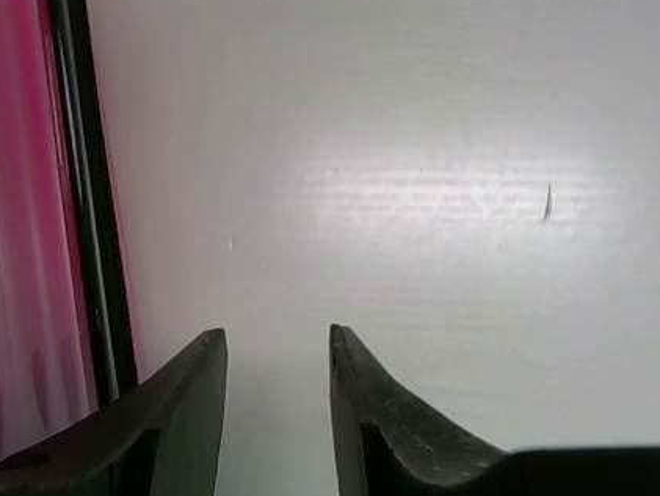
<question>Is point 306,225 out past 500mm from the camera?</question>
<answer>No</answer>
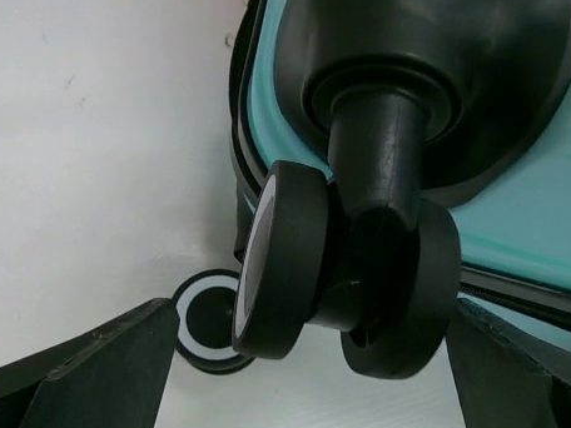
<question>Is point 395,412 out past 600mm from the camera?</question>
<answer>No</answer>
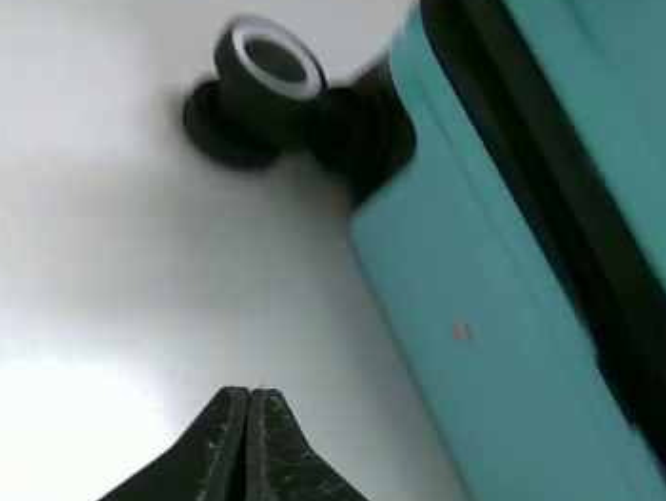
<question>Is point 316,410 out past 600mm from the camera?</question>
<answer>No</answer>
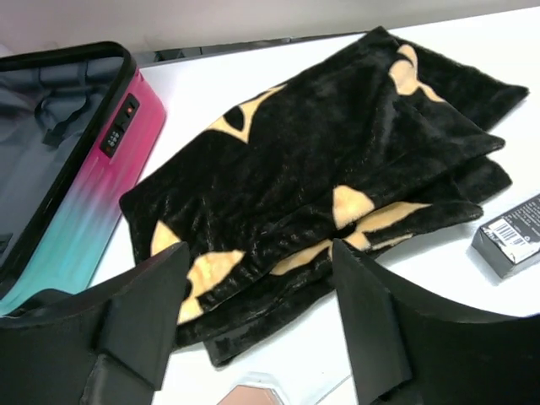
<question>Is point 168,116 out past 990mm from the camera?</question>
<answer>No</answer>
